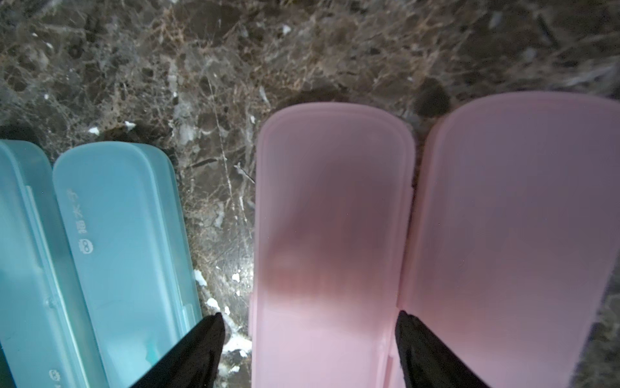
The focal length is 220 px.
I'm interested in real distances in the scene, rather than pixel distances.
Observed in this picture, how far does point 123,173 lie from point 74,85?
7.6 cm

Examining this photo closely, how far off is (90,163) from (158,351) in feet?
0.38

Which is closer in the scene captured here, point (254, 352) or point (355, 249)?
point (355, 249)

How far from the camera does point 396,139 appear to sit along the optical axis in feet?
0.35

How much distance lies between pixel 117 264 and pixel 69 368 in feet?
0.36

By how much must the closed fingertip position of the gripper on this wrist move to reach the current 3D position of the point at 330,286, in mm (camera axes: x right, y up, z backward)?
(13, 1, -34)

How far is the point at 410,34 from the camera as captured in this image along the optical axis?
99 millimetres

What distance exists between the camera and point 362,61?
105 mm

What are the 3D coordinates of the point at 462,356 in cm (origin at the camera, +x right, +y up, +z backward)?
(8.6, -8.1, -11.9)

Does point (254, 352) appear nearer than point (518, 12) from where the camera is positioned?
No

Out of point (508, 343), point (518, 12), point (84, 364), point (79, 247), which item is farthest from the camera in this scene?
point (84, 364)

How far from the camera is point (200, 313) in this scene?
147 millimetres

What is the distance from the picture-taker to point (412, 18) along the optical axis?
97 millimetres

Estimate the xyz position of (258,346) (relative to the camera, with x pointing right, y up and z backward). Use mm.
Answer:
(-33, -95, -148)

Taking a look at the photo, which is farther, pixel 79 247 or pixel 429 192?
pixel 79 247

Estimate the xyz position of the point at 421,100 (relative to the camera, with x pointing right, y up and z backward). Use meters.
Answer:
(0.054, 0.043, -0.102)

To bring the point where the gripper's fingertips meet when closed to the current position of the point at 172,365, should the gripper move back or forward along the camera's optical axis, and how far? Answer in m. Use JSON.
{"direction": "back", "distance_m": 0.031}

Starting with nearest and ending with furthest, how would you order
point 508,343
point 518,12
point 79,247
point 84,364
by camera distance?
point 518,12 < point 508,343 < point 79,247 < point 84,364

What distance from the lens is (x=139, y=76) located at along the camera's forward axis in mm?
131

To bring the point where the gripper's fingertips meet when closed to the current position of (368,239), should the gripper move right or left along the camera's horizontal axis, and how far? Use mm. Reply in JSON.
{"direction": "right", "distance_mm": 33}

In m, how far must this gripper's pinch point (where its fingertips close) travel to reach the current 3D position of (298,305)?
0.04

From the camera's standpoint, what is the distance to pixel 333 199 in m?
0.12

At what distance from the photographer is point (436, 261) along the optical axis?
113 mm

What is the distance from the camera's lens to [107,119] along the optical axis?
0.14m

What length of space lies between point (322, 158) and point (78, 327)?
0.21 m

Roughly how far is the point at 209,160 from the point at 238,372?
0.462 feet

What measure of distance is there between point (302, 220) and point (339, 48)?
0.277 feet
